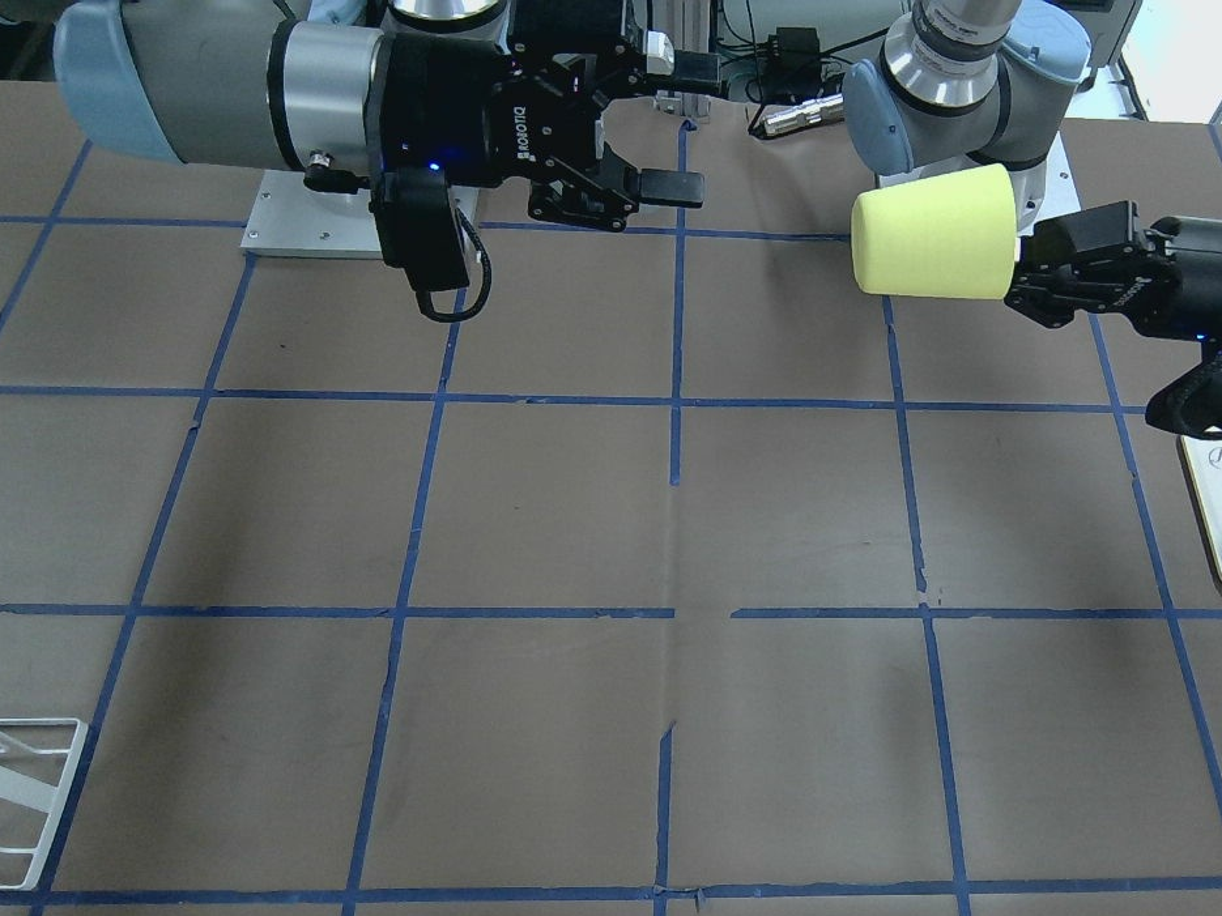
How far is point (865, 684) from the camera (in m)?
0.829
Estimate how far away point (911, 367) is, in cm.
100.3
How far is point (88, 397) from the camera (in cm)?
94.0
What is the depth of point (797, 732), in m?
0.802
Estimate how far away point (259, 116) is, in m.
0.455
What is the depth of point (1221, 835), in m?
0.775
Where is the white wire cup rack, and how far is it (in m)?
(50, 797), 0.733 m
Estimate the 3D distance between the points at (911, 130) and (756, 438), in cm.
34.5
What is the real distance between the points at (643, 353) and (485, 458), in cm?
20.4
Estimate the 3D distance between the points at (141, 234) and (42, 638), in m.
0.492
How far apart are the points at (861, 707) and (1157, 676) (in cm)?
27.9
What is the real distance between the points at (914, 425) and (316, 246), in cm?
70.4
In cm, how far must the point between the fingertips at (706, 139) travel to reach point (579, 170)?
7.4
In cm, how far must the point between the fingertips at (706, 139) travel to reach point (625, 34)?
8.5
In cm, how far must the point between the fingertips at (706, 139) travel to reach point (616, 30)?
8.9
